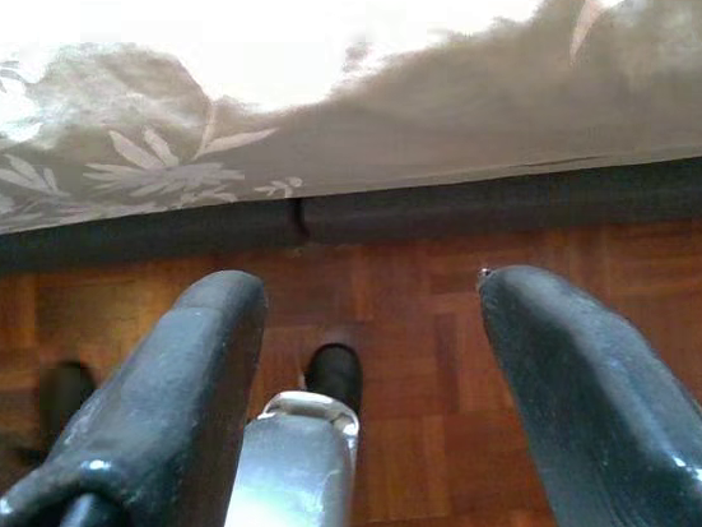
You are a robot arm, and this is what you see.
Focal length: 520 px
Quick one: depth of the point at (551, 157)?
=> 37.0 cm
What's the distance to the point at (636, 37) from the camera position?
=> 26.0 cm
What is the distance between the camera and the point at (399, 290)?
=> 70.2 cm
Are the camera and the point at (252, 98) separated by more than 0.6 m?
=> No
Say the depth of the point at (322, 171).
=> 36.1 cm
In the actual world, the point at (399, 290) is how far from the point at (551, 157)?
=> 36.1 cm
